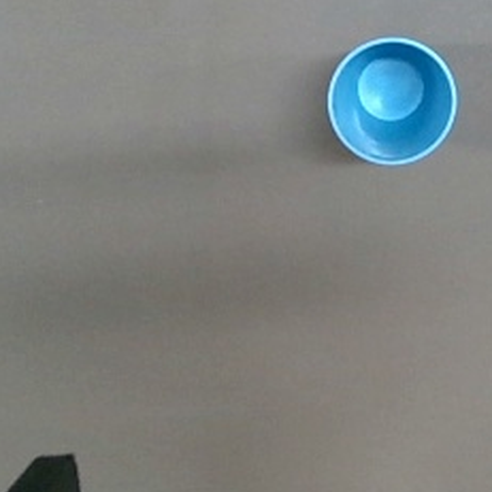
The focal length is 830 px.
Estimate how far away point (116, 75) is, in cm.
61.3
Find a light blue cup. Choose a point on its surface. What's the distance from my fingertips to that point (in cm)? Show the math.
Where the fingertips would meet: at (317, 467), depth ≈ 16.4 cm
Light blue cup: at (392, 90), depth ≈ 60.0 cm
Ahead = object depth − fingertip depth = 60.0 − 16.4 = 43.6 cm
Right of the fingertips ≈ 2.6 cm
Down from the fingertips ≈ -11.6 cm
Straight-line distance = √(ahead² + right² + down²) = √(43.6² + 2.6² + (-11.6)²) = 45.2 cm
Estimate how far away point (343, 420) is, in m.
0.657
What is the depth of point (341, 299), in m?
0.639
